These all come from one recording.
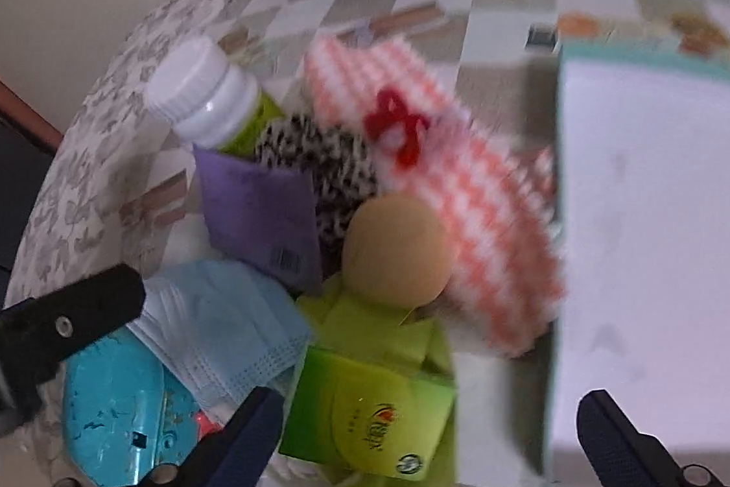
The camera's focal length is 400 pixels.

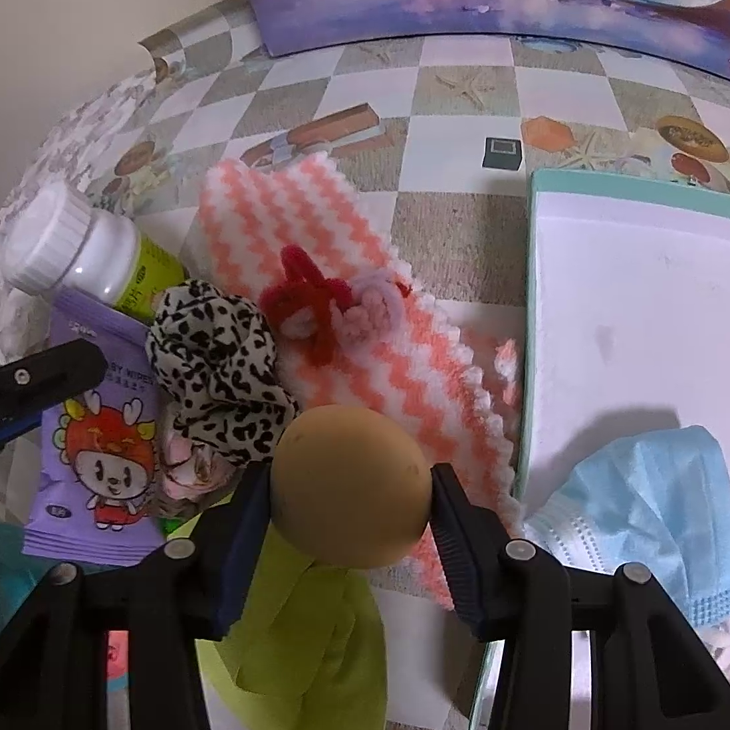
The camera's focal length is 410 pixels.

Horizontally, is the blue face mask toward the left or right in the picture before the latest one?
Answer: left
